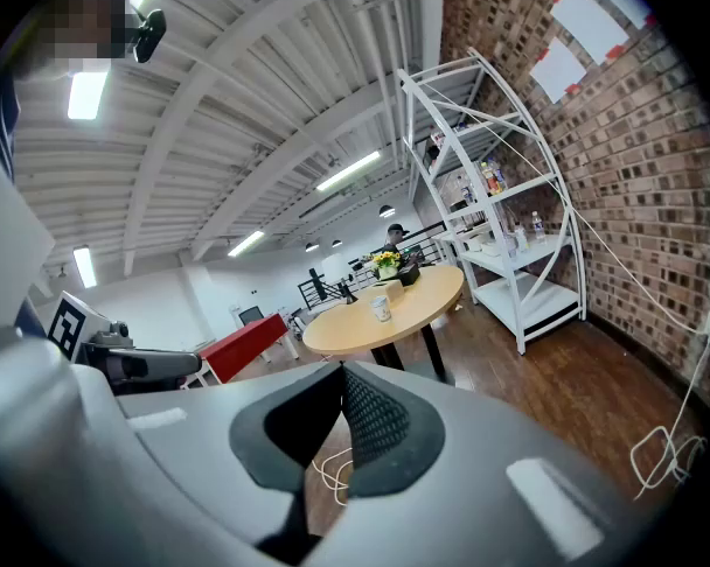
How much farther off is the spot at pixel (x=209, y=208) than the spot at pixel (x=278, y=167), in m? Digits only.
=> 0.35
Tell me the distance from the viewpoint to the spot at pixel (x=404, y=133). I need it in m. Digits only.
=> 2.13
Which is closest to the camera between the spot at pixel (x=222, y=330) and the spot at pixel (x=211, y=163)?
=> spot at pixel (x=211, y=163)
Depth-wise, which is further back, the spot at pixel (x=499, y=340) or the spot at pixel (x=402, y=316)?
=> spot at pixel (x=499, y=340)
